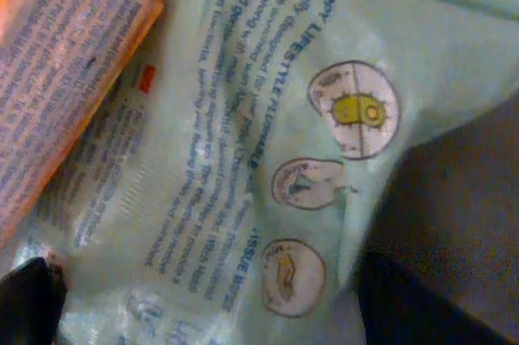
**am i left of the snack pouch located at (x=43, y=23)**
no

**Does the hand have to go higher or lower in its camera image to point at the snack pouch located at (x=43, y=23)?**
up

